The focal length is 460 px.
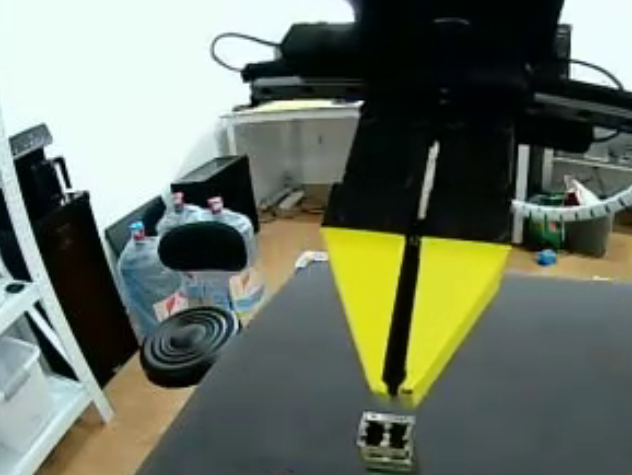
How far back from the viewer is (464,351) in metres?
0.427

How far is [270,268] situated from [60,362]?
4.025 ft

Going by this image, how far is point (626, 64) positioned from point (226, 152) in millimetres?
2482

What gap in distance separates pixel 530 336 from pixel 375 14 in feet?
1.293

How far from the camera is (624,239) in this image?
217.7 centimetres

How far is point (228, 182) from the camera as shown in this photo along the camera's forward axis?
2.516 meters

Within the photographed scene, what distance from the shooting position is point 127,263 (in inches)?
73.14

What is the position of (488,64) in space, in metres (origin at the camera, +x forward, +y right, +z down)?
(0.128, 0.049, -0.055)

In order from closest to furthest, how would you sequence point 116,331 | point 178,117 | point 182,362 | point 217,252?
1. point 182,362
2. point 217,252
3. point 116,331
4. point 178,117

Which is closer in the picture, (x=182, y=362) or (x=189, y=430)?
(x=189, y=430)

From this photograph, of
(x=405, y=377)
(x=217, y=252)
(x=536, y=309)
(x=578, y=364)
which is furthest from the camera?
(x=217, y=252)

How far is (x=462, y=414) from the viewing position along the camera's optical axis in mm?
351

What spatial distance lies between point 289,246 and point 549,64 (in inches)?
100.55

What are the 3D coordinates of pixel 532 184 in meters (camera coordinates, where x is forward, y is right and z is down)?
(2.187, 1.095, -0.301)

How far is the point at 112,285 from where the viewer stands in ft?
5.880

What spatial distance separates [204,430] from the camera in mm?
389

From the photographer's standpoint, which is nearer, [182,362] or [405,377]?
[405,377]

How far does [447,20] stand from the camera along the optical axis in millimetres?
136

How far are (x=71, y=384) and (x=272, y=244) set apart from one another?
1.483 meters

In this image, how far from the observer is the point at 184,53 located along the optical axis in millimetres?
2446

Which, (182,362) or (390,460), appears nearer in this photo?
(390,460)

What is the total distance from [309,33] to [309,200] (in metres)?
3.158

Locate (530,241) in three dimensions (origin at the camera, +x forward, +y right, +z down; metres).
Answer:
(2.200, 1.098, 0.002)
